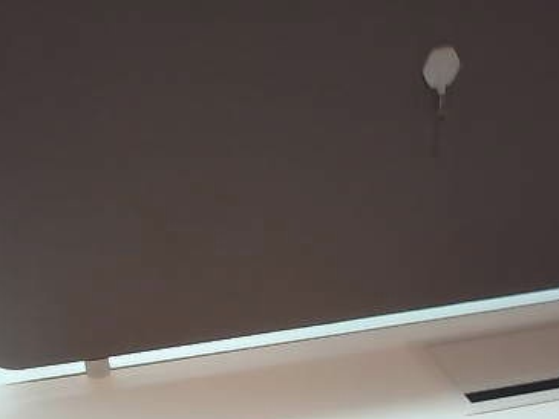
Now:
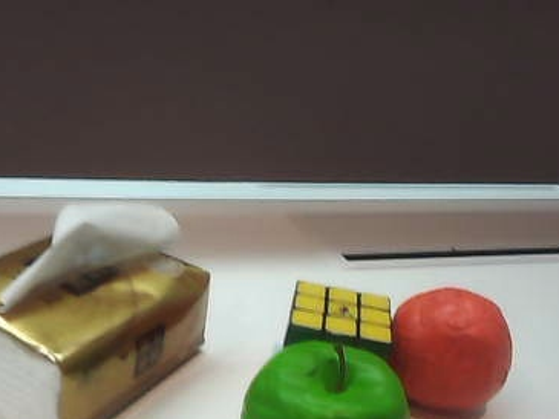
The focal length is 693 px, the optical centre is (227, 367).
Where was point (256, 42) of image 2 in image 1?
[366, 206]
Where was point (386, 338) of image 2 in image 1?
out of view
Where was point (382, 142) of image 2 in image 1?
[499, 265]
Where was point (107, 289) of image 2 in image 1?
out of view
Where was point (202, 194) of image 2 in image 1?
[325, 332]
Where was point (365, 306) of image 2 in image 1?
out of view
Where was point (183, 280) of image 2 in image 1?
out of view
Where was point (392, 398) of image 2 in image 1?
out of view
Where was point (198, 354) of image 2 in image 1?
out of view
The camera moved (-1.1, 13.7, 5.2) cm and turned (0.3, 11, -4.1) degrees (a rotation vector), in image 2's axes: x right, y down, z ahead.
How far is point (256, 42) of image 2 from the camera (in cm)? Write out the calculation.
In image 1: (366, 206)
Lens distortion: small
Corrected for the turn = (366, 206) rotated by (-0.3, -11, 4.1) degrees = (242, 219)
Shift in y = 219 - 42 = 177 px
Pixels from centre = 219 - 367 = -148 px
Depth = (focal length * move down - pixels from centre * move ahead) / shift = (693 * 13.7 - (-148) * 5.2) / 177 = (9494.1 - (-769.6)) / 177 = 10263.7 / 177 = 58.0 cm
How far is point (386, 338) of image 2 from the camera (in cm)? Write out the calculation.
In image 1: out of view, so can't triangulate
Estimated depth ~ 37.3 cm
